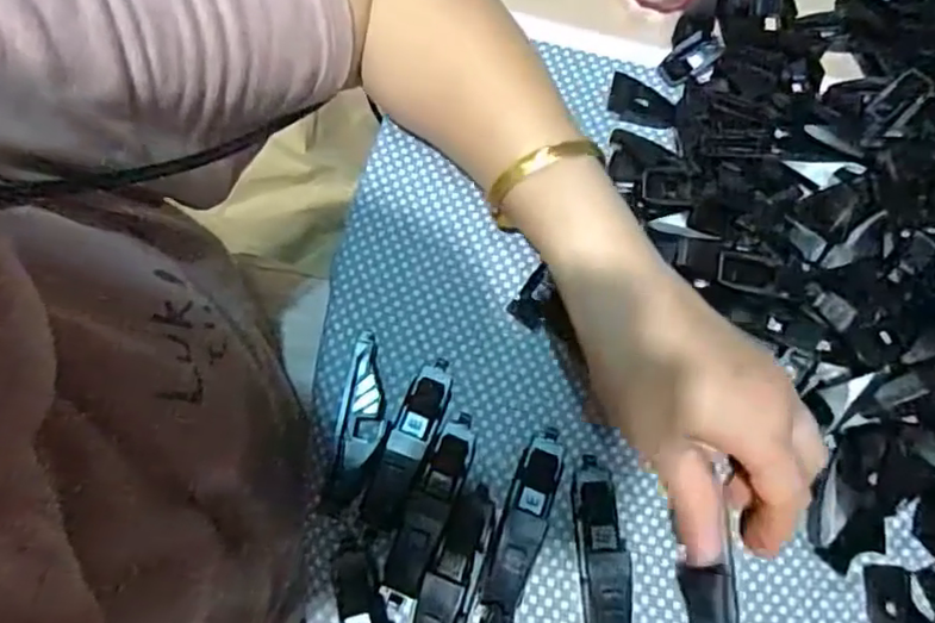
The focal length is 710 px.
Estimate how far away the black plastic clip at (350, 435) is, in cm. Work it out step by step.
Endpoints: (373, 336), (333, 514)
True size ≈ 8.3 cm
Size in pixels = √((373 − 333)² + (514 − 336)²) = 182 px
Distance from the camera = focal length × true size ÷ size in pixels = 710 × 8.3 ÷ 182 = 32.4 cm
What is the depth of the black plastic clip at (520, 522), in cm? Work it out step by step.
Endpoints: (553, 429), (492, 606)
True size ≈ 8.1 cm
Size in pixels = √((553 − 492)² + (606 − 429)²) = 187 px
Distance from the camera = focal length × true size ÷ size in pixels = 710 × 8.1 ÷ 187 = 30.8 cm
